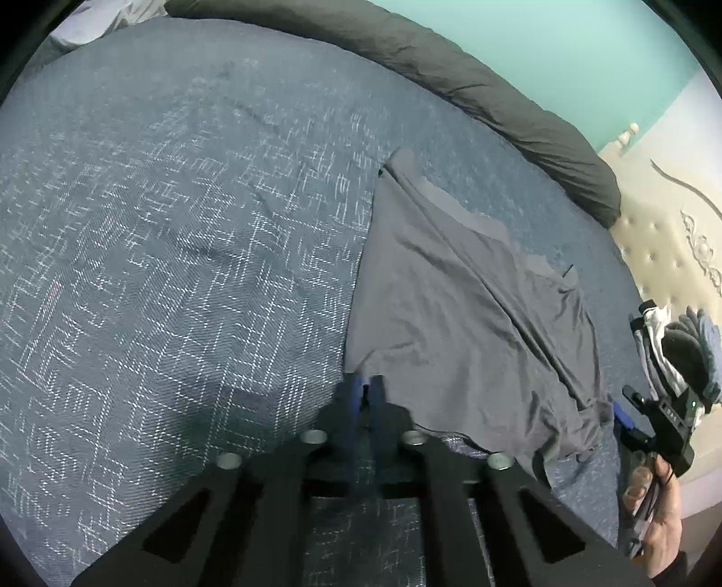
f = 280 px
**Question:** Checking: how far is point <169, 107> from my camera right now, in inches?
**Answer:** 6.2 in.

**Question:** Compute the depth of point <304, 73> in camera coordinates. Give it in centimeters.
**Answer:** 31.2 cm.

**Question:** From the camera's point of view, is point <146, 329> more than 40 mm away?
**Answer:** Yes.

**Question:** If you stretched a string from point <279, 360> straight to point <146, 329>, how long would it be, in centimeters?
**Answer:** 6.1 cm.

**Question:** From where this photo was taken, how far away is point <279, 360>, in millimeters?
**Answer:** 117 mm.

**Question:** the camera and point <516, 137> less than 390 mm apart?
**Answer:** No.

